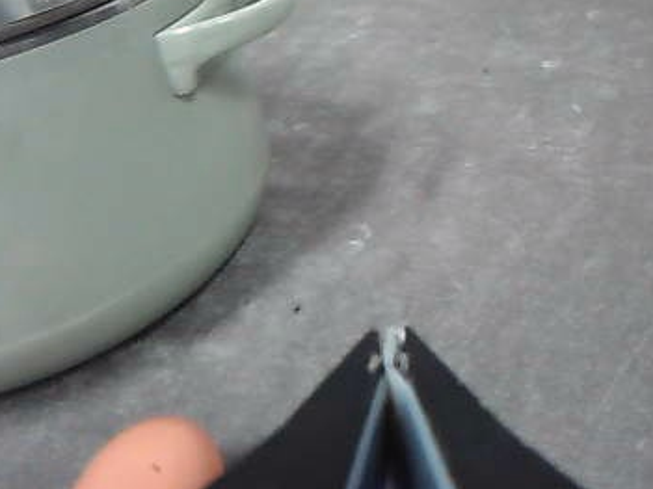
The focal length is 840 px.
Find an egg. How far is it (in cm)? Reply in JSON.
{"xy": [146, 467], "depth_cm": 23.8}
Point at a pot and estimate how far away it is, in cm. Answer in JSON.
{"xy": [6, 171], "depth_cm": 26.7}
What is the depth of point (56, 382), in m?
0.33
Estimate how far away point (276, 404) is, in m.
0.30
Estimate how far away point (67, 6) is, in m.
0.27
